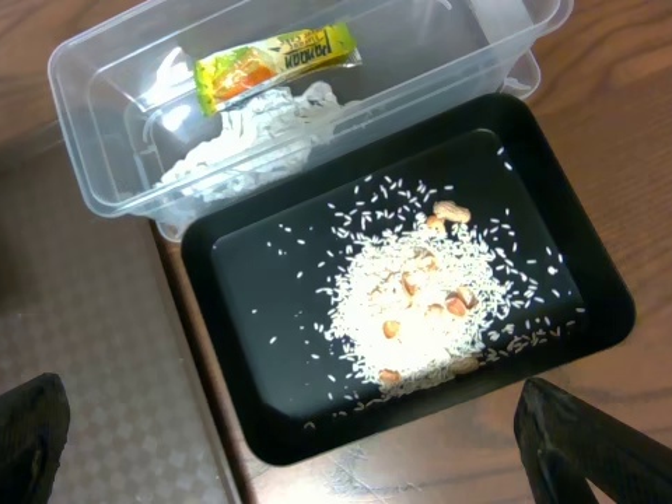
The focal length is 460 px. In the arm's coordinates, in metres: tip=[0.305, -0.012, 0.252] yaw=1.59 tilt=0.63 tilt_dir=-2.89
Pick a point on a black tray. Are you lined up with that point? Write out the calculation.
Black tray: pixel (261, 406)
Spot straight below the gripper: (345, 355)
Gap right in the picture: about -0.065 m
Gap up in the picture: about -0.039 m
Picture right, in the arm's axes = (cos(yaw), sin(yaw)) = (cos(1.59), sin(1.59)) = (-0.019, 1.000)
Picture up, in the arm's axes = (-sin(yaw), cos(yaw)) = (-1.000, -0.019)
Move = gap right * picture right + gap up * picture up = -0.065 * (-0.019, 1.000) + (-0.039) * (-1.000, -0.019) = (0.040, -0.064) m
Target = tip + move = (0.305, -0.012) + (0.040, -0.064) = (0.345, -0.076) m
Length of the move = sqrt(0.040^2 + (-0.064)^2) = 0.075 m
Lined up (within 0.02 m)? 0.075 >= 0.02, so no
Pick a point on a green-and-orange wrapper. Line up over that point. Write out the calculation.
Green-and-orange wrapper: pixel (268, 66)
Spot straight below the gripper: (345, 355)
Gap right in the picture: about -0.055 m
Gap up in the picture: about 0.227 m
Picture right, in the arm's axes = (cos(yaw), sin(yaw)) = (cos(1.59), sin(1.59)) = (-0.019, 1.000)
Picture up, in the arm's axes = (-sin(yaw), cos(yaw)) = (-1.000, -0.019)
Move = gap right * picture right + gap up * picture up = -0.055 * (-0.019, 1.000) + 0.227 * (-1.000, -0.019) = (-0.226, -0.059) m
Target = tip + move = (0.305, -0.012) + (-0.226, -0.059) = (0.079, -0.071) m
Length of the move = sqrt((-0.226)^2 + (-0.059)^2) = 0.234 m
Lined up to begin with (within 0.02 m)? 0.234 >= 0.02, so no
